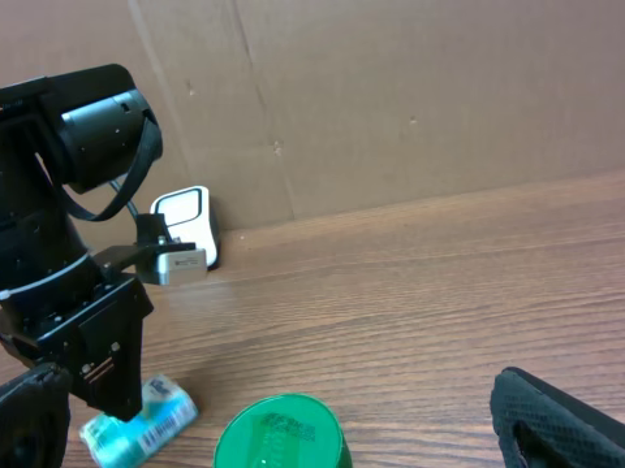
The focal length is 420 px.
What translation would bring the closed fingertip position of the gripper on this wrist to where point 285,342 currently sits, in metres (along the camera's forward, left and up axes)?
(0.306, 0.021, -0.069)

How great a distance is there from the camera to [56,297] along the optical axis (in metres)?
0.23

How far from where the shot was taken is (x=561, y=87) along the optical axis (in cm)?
52.6

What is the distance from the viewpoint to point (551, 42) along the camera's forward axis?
1.654 feet

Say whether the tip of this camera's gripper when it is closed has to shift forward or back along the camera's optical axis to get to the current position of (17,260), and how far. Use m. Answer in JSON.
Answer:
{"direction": "forward", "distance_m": 0.127}

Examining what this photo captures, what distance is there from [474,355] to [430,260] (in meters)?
0.15

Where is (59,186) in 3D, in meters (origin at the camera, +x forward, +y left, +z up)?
(0.245, 0.152, 0.029)

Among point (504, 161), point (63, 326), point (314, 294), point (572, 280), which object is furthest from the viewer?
point (504, 161)

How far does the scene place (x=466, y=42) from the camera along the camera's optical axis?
51.6 centimetres

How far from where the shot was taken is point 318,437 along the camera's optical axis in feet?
0.66

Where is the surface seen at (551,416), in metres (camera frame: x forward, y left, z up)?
(0.076, -0.042, -0.032)

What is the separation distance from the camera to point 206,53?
22.12 inches

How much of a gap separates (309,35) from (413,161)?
21.8 cm

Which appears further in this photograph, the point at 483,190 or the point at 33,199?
the point at 483,190

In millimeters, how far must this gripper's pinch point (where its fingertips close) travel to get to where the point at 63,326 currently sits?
181

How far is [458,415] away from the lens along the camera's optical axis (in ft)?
0.95

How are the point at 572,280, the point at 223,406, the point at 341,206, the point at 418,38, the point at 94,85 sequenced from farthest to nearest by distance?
the point at 341,206
the point at 418,38
the point at 572,280
the point at 223,406
the point at 94,85

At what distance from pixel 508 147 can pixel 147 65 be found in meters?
0.51

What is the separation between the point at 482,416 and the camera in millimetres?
285

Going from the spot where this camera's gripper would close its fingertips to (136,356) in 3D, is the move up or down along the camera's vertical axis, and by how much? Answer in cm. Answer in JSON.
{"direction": "down", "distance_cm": 4.8}

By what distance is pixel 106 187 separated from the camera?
688 mm

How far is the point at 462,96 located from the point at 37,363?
531 mm

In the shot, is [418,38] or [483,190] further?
[483,190]

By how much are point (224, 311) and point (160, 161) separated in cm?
30.2

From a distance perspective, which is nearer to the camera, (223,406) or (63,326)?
(63,326)

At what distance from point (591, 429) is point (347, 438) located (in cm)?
25.2

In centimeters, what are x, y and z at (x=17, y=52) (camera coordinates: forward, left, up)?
(60.4, 44.2, 27.2)
